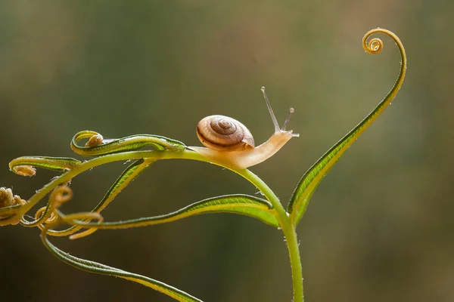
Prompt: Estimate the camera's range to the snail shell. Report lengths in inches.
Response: around 5.4 inches

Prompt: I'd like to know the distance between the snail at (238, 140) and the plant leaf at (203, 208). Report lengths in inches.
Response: around 0.7 inches

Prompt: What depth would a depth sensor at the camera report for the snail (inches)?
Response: around 5.4 inches

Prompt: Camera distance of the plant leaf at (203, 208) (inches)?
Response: around 4.9 inches

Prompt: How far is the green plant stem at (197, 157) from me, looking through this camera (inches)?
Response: around 5.1 inches

